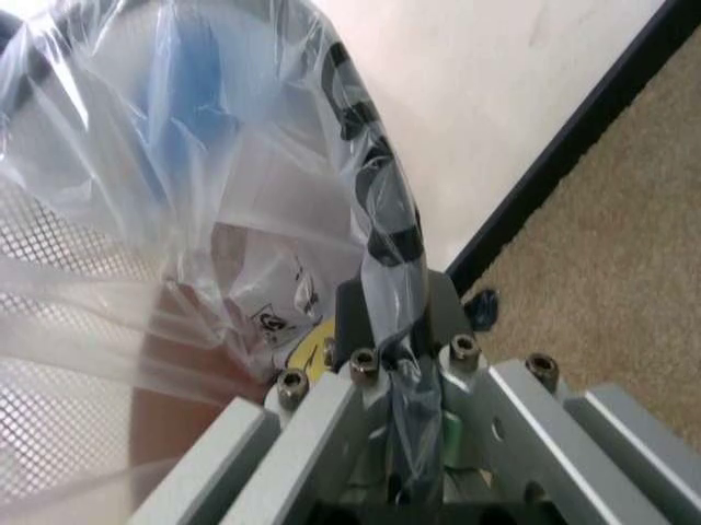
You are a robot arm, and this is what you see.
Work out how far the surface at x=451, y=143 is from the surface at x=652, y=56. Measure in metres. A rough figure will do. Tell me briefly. The surface at x=652, y=56 lies at a distance from the surface at x=451, y=143 of about 0.24 m.
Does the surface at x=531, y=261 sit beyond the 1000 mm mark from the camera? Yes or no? no
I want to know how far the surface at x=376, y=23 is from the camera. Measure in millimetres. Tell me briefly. From the viewpoint of this photo, the surface at x=376, y=23 is 339 mm away.
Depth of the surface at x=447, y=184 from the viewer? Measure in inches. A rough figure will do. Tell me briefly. The surface at x=447, y=184 lies at roughly 17 in from the camera.
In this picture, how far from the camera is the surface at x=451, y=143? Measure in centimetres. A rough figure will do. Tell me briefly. The camera sees the surface at x=451, y=143 at a depth of 41 cm.
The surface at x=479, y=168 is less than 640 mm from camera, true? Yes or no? yes
